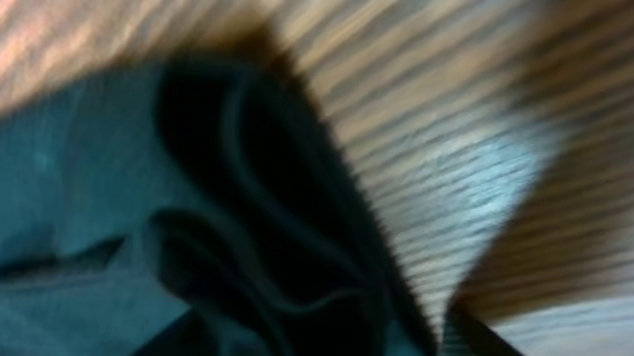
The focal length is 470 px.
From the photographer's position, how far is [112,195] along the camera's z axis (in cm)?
10.5

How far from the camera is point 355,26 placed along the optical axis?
0.06 meters

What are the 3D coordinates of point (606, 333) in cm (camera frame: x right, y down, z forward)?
(5.3, 2.9, 8.4)

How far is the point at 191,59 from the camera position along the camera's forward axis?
0.08m

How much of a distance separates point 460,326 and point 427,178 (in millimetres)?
29

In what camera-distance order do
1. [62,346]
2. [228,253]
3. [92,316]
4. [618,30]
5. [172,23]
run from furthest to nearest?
[62,346]
[92,316]
[228,253]
[172,23]
[618,30]

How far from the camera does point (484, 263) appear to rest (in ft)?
0.28

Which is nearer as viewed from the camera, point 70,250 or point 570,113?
point 570,113

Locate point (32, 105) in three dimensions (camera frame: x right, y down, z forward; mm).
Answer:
(-62, -16, 101)

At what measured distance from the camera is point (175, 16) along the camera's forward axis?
0.07 metres

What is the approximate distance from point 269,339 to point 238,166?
1.86 inches

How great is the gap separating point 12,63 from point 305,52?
0.07 meters

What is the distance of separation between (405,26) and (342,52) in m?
0.01

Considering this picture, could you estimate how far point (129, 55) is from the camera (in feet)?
0.27

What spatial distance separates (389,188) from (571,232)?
2.9 cm

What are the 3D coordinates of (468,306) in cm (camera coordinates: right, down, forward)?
(3.1, 2.6, 9.3)

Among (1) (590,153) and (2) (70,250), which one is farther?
(2) (70,250)

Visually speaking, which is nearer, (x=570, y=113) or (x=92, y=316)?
(x=570, y=113)

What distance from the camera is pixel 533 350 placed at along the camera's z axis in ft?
0.31

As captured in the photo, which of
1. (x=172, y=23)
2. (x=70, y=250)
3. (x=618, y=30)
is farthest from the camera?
(x=70, y=250)

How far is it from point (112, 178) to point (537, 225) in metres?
0.09

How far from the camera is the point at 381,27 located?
0.06 metres

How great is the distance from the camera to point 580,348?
89 mm
